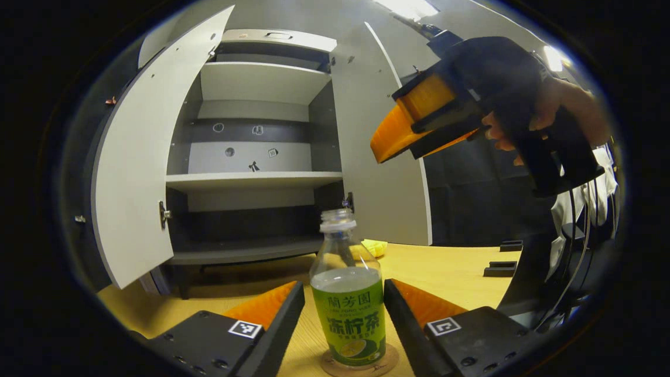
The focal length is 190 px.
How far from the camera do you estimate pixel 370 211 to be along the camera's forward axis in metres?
0.431

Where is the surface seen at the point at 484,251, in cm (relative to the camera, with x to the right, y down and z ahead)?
(48.9, 22.9, 43.5)

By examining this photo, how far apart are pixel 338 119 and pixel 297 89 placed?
1.025 feet

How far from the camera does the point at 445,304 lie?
3.00 inches

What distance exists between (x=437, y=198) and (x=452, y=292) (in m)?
0.840

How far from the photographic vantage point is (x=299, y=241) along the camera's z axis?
20.79 inches

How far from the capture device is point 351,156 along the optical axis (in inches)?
19.26

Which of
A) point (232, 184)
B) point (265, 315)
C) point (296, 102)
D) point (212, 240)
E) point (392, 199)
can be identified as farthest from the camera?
point (296, 102)

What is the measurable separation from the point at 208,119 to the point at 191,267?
26.80 inches

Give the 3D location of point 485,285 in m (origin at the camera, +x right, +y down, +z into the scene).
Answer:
(0.321, 0.233, 0.248)

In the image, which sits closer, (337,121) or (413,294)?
(413,294)

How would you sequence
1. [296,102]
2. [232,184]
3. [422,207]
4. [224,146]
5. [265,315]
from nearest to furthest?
1. [265,315]
2. [422,207]
3. [232,184]
4. [224,146]
5. [296,102]

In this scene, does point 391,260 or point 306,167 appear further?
point 306,167

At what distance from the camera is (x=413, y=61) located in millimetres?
1054

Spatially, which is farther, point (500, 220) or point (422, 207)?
point (500, 220)

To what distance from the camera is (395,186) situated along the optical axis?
0.363 metres

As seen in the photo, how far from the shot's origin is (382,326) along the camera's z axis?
0.352 ft

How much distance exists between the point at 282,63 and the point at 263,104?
0.237m

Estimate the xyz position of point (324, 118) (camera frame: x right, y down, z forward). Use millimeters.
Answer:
(-42, -298, 660)

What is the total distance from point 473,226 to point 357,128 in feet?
2.921

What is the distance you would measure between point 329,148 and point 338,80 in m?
0.278

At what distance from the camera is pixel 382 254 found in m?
0.624

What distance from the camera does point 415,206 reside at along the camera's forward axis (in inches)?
12.75
